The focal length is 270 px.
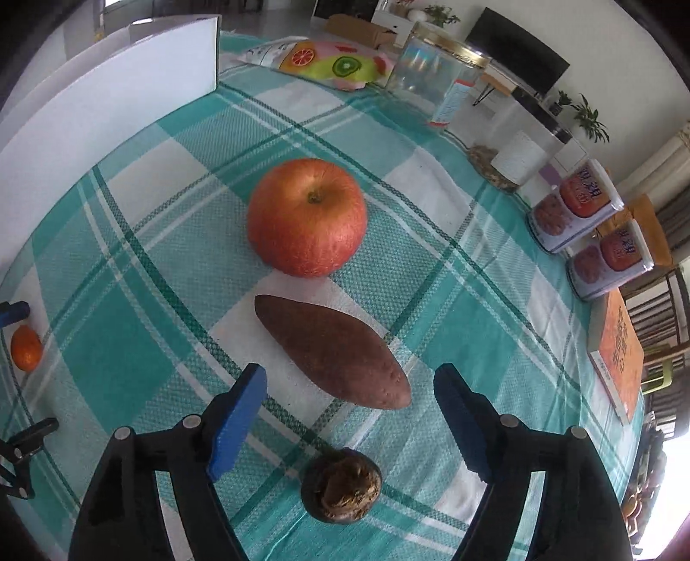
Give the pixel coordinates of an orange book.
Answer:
(619, 354)

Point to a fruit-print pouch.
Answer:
[332,61]

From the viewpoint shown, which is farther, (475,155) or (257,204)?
(475,155)

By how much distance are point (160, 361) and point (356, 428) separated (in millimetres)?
119

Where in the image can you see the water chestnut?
(342, 484)

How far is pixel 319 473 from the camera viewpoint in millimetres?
107

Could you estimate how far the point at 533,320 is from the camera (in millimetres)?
204

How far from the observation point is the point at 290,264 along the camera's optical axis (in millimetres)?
131

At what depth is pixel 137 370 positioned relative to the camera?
4.46 inches

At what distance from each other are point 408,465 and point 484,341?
0.106 metres

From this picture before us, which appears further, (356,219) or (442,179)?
(442,179)

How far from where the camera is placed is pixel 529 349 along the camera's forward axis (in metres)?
0.191

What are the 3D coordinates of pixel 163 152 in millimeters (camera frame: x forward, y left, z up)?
(164, 163, 127)

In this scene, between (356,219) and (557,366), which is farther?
(557,366)

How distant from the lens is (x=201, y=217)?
0.156 meters

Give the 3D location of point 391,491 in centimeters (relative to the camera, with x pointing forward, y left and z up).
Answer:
(12.7, -2.5, -11.6)

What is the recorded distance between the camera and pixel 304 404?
0.135 metres

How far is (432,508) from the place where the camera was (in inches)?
5.00

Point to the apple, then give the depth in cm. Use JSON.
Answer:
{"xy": [307, 217], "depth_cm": 11.7}

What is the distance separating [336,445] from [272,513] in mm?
57

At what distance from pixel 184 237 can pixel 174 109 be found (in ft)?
0.594
